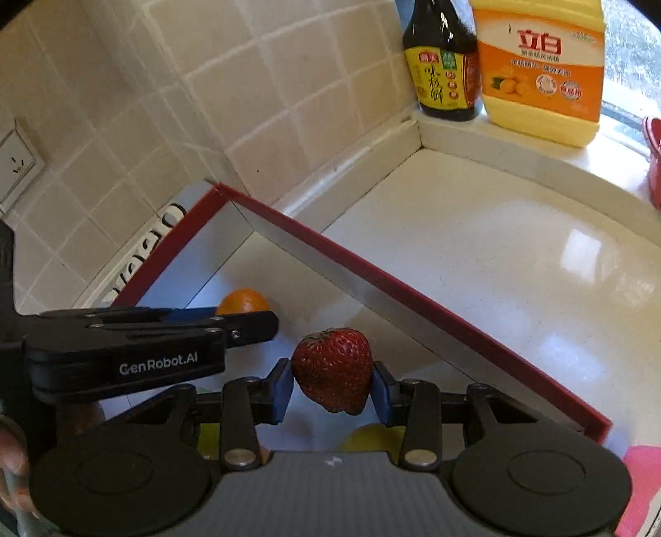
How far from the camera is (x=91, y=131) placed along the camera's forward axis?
0.256 metres

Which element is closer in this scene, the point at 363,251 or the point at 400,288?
the point at 400,288

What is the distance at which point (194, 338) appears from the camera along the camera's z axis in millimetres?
115

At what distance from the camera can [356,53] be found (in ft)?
0.828

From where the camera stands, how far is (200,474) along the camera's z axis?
0.047 m

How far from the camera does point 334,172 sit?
31.7 cm

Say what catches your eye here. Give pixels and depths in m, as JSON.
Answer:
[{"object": "red-rimmed box", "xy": [434, 314], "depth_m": 0.135}, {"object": "strawberry", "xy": [331, 369], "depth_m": 0.120}]

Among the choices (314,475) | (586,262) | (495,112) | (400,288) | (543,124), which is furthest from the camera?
(495,112)

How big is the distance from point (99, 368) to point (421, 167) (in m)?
0.378

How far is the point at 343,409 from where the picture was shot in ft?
0.418

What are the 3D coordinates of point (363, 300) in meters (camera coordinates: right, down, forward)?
(0.020, 0.007, 0.199)

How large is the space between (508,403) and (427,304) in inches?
2.57

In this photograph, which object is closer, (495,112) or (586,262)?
(586,262)

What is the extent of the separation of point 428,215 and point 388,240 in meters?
0.053

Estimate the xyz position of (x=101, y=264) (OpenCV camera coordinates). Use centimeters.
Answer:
(-33.1, -3.4, 34.8)

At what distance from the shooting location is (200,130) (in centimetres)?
22.4

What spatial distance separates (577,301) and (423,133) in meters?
0.282

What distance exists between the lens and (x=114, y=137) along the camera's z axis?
0.932ft
